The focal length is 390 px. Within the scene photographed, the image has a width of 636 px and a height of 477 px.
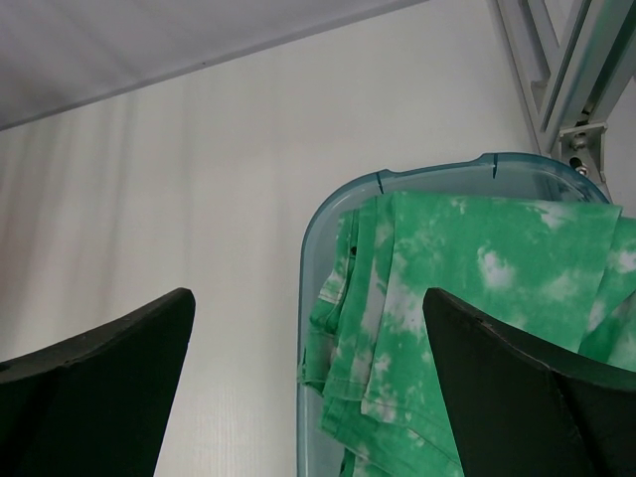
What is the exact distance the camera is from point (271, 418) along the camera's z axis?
40.2 cm

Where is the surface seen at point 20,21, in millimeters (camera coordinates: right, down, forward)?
(-432, -320, 560)

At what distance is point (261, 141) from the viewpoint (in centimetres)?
52.4

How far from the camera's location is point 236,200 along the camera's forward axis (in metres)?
0.507

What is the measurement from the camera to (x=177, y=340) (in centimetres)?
13.0

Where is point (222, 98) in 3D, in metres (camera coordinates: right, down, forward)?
(-0.142, -0.212, 0.574)

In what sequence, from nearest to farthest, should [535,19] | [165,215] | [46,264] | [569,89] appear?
1. [569,89]
2. [535,19]
3. [165,215]
4. [46,264]

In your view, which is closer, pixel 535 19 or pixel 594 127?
pixel 594 127

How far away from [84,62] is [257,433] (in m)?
0.631

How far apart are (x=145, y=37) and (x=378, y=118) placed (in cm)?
39.3

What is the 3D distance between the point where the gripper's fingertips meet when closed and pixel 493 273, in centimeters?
18.8

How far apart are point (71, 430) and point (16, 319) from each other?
0.634m

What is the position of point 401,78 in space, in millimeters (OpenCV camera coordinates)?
(106, -206, 487)

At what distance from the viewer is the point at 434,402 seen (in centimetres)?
31.1

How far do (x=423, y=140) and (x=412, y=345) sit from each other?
9.55 inches

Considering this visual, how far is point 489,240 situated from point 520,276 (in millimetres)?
34

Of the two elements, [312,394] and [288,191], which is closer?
[312,394]

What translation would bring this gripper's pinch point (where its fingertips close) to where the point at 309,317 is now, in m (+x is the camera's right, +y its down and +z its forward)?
(-0.003, 0.042, 0.174)

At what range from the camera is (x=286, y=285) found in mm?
445

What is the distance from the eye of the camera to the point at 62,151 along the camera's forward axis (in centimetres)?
65.8

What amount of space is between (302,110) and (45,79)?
0.483 m

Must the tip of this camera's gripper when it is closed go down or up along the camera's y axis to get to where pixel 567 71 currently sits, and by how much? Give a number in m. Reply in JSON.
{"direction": "up", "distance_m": 0.144}

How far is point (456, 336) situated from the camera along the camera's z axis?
11.7 centimetres

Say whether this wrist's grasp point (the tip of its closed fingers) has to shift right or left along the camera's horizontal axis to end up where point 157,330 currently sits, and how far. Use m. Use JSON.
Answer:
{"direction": "left", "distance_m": 0.043}

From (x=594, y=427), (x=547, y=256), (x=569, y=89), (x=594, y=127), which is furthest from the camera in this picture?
(x=594, y=127)

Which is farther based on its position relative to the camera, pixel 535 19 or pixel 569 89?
pixel 535 19

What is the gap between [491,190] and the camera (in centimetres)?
34.1
